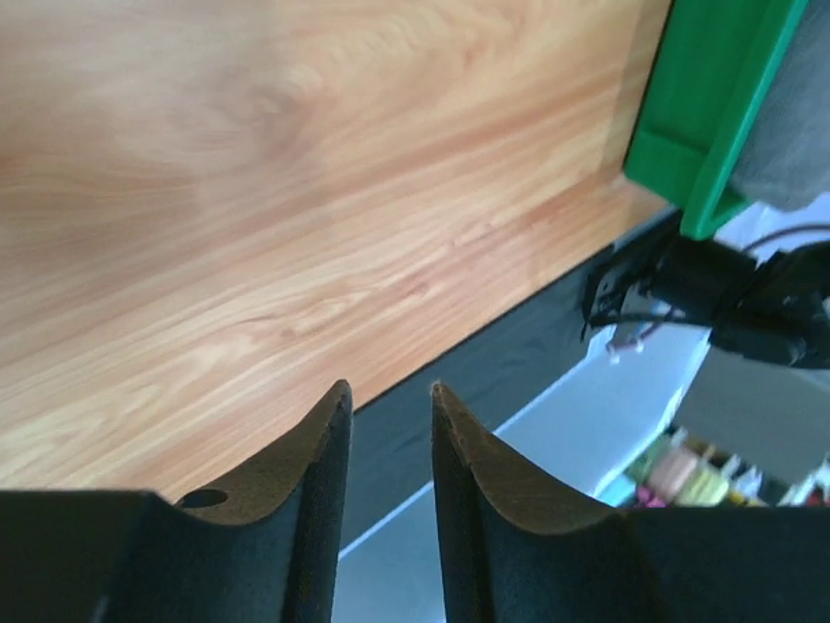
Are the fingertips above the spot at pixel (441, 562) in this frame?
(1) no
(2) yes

(2) yes

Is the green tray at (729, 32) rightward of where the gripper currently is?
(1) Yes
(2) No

(1) Yes

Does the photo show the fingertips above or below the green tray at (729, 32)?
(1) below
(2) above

(1) below

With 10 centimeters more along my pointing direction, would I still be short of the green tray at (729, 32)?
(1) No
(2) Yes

(2) Yes

